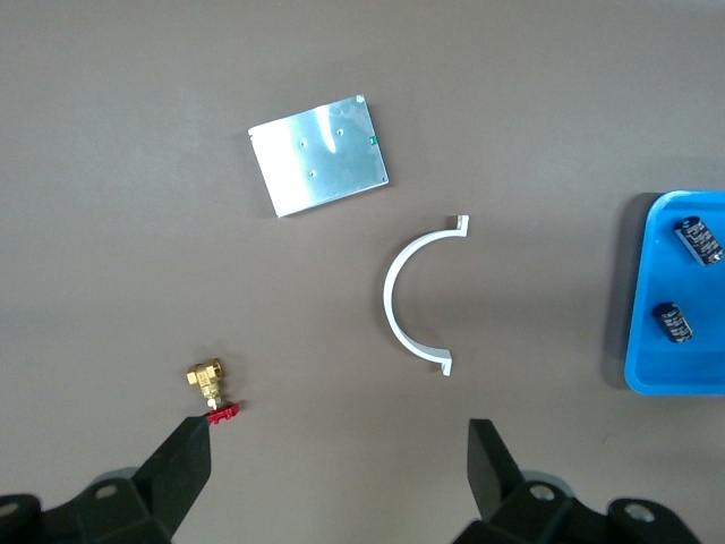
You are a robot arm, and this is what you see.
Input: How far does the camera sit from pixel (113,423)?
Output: 55.4 centimeters
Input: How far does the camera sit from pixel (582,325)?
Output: 57.8 centimeters
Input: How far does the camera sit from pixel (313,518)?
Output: 60.0 centimeters
